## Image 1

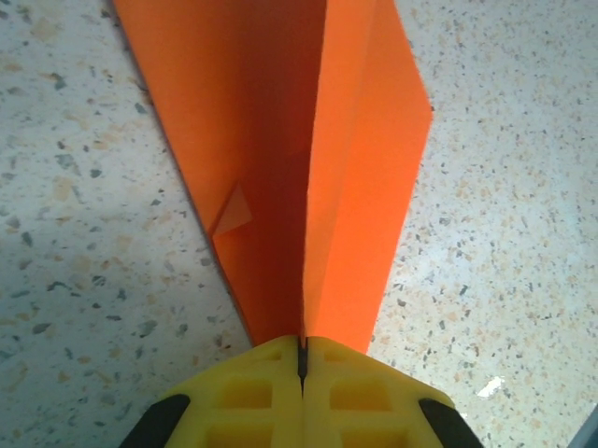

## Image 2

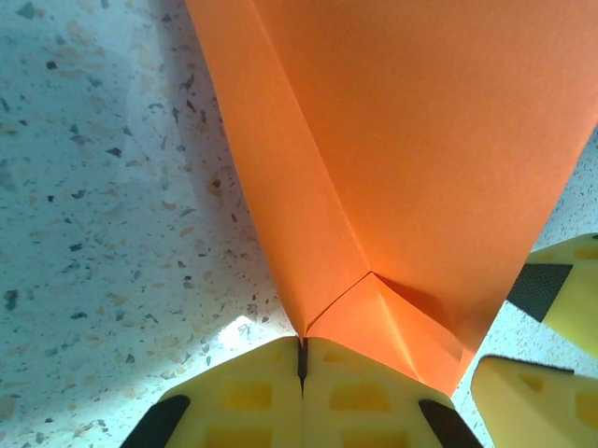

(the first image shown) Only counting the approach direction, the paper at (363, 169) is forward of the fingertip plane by 5 cm.
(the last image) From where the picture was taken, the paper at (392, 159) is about 9 cm away.
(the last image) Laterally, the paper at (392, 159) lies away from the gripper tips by 2 cm right.
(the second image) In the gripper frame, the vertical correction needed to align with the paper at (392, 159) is 5 cm up.
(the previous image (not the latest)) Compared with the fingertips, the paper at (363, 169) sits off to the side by 2 cm right.
